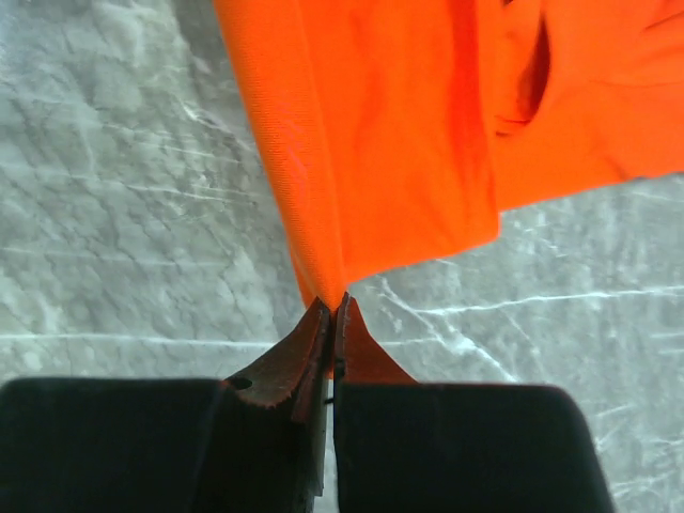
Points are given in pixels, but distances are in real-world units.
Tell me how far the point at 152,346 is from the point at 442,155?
17.6 cm

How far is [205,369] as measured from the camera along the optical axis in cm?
22.0

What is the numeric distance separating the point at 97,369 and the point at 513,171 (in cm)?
24.4

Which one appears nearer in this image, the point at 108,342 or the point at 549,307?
the point at 108,342

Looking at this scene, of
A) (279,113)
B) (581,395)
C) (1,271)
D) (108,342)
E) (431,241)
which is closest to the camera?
(279,113)

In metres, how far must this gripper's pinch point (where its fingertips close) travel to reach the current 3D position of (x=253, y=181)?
0.09

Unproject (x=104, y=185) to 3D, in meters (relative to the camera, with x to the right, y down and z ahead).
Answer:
(-0.107, -0.030, 0.180)

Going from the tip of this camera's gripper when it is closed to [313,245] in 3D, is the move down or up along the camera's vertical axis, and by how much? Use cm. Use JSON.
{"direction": "up", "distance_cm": 2.2}

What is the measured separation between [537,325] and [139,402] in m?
0.31

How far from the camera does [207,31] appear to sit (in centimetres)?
17.8

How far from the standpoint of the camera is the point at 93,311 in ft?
0.63

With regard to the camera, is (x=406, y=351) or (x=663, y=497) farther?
(x=663, y=497)

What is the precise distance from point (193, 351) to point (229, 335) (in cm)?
1.9

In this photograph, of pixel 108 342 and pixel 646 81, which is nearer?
pixel 108 342

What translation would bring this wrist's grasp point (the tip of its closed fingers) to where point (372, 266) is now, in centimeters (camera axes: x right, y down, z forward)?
(1.8, -1.2, 8.3)

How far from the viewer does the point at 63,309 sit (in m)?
0.19

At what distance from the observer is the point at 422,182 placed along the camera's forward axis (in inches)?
8.65

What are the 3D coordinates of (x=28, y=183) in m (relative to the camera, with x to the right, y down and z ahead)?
(-0.132, -0.029, 0.171)

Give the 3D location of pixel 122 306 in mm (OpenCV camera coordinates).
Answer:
(-108, 25, 197)

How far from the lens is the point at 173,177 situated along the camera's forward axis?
0.19 metres

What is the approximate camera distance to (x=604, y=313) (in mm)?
322

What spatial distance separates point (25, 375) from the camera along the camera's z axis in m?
0.19

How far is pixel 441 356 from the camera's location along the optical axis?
27.6 centimetres

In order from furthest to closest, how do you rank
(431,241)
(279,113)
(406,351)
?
1. (406,351)
2. (431,241)
3. (279,113)

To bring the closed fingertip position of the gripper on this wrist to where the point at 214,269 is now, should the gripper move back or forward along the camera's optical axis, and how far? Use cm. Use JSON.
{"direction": "forward", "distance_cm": 5.8}

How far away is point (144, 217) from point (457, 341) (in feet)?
0.66

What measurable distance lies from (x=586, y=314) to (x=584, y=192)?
96mm
